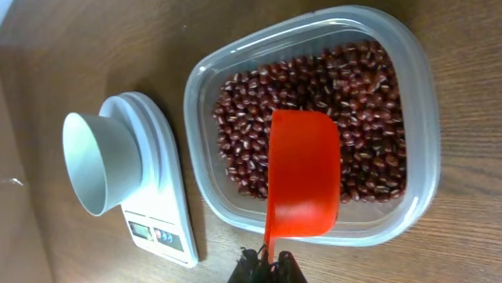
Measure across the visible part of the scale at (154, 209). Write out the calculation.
Physical size: about 22.2 cm
Edge pixels: (128, 92), (168, 259)
Size in pixels = sqrt((168 - 128)^2 + (259 - 92)^2) = 172 px
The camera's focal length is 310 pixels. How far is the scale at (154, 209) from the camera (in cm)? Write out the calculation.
Distance from the camera = focal length * physical size / size in pixels = 310 * 22.2 / 172 = 40.0 cm
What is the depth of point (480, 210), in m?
0.180
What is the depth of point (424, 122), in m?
0.122
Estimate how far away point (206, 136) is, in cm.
22.7
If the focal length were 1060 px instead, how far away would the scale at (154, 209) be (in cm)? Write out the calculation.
Distance from the camera = focal length * physical size / size in pixels = 1060 * 22.2 / 172 = 136.8 cm
